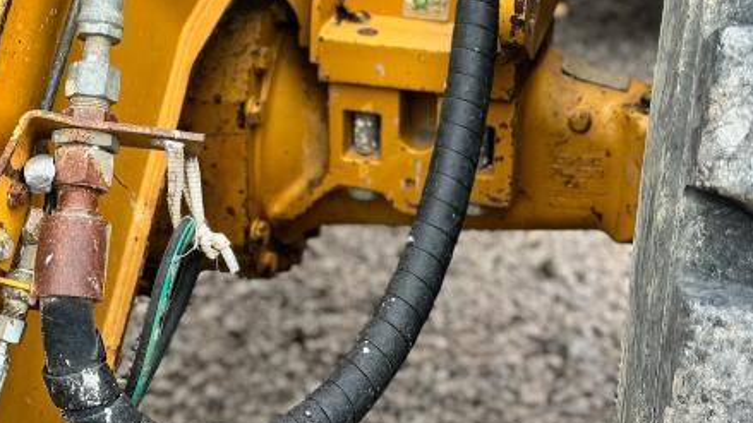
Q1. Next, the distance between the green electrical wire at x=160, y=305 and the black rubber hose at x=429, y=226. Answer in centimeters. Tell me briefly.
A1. About 21 cm apart.

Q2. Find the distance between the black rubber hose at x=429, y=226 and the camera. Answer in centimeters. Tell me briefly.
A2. Depth: 157 cm.

